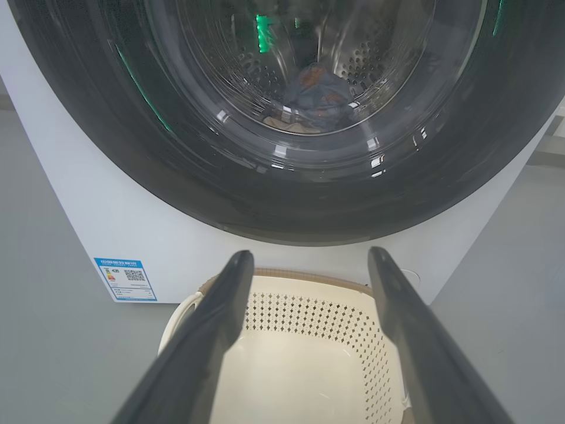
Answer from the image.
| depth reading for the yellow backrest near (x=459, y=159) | No yellow backrest in this image |
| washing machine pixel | (x=119, y=229) |
